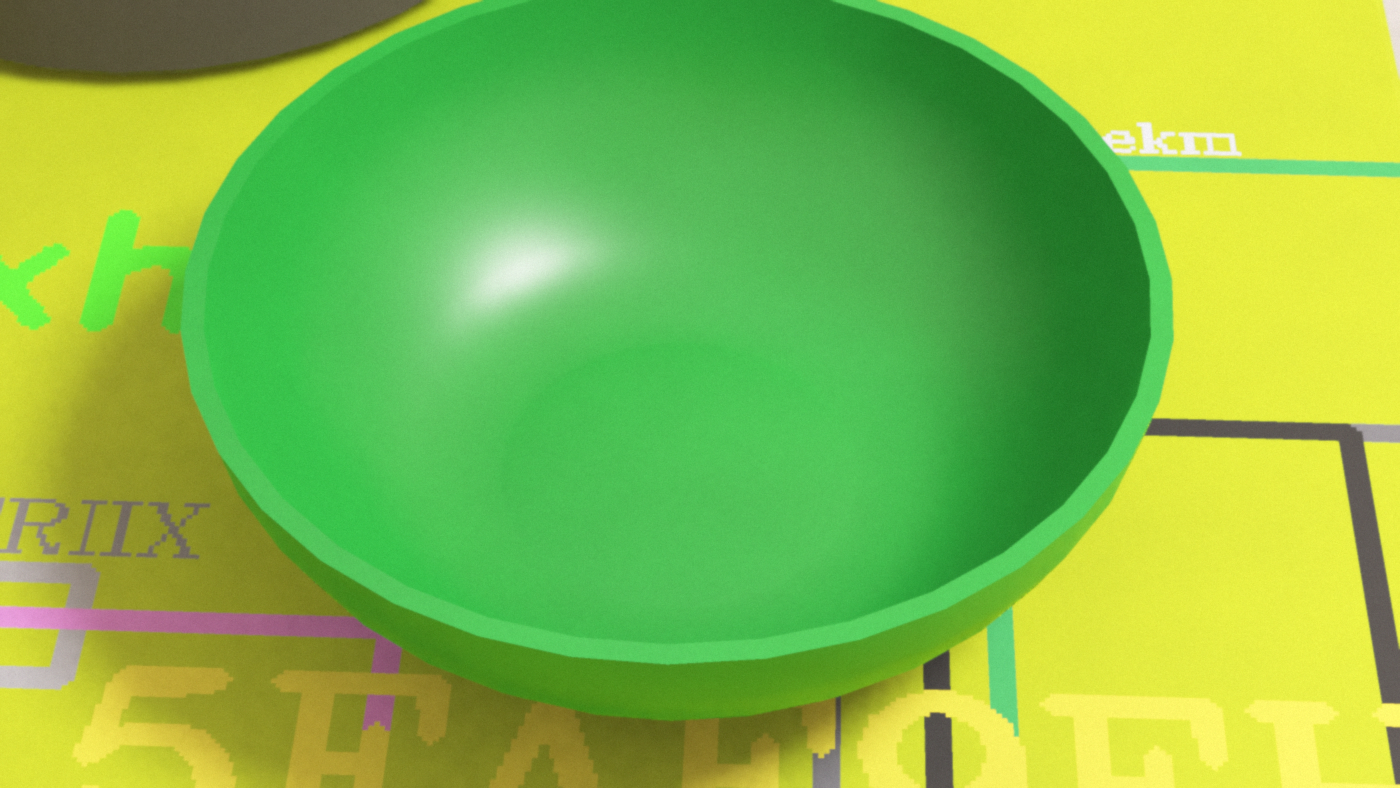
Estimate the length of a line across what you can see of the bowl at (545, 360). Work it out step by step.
Actual size: about 12.7 cm
Edge pixels: (186, 360), (1168, 360)
Size in the image = 1168 - 186 = 982 px
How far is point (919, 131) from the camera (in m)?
0.414
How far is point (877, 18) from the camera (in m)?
0.410
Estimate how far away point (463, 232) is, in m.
0.417
